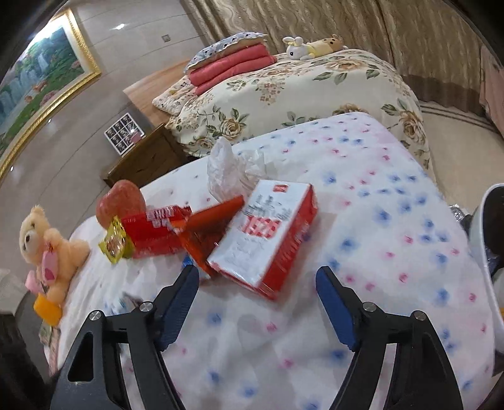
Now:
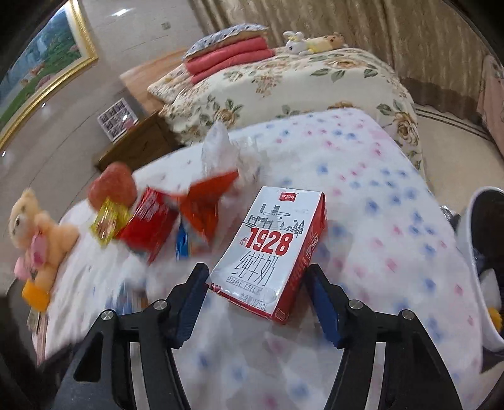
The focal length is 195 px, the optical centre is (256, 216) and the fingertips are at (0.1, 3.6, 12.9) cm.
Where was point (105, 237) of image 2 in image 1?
[116, 254]
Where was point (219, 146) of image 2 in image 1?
[223, 163]
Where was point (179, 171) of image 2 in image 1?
[187, 186]
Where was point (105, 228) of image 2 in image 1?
[115, 245]
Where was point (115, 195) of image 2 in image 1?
[123, 211]
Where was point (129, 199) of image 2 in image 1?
[138, 214]
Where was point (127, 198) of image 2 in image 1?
[135, 213]
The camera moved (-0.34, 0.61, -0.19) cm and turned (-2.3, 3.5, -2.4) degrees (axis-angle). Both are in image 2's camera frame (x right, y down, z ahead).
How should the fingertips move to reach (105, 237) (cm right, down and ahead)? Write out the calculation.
Same point in image 1: (116, 254)
Lens distortion: too large to triangulate
Estimated depth ≈ 19.1 cm
Right of the camera ≈ -19.1 cm
Down from the camera ≈ 2.7 cm
Offset = (right, down, depth) - fingertips = (-19.1, 2.7, 19.1) - (0.1, 3.6, 12.9) = (-19.2, -0.9, 6.2) cm
Between the fingers? no
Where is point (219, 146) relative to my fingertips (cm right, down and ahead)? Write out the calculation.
Same point in image 1: (223, 163)
Lens distortion: small
Without the rotation = (223, 163) rotated by (2.3, -3.5, 2.4) degrees = (213, 152)
Parallax in x = 213 - 219 = -6 px, too small to triangulate
Estimated depth ≈ 17.1 cm
Right of the camera ≈ -3.4 cm
Down from the camera ≈ -6.6 cm
Offset = (right, down, depth) - fingertips = (-3.4, -6.6, 17.1) - (0.1, 3.6, 12.9) = (-3.5, -10.2, 4.2) cm
Between the fingers? no
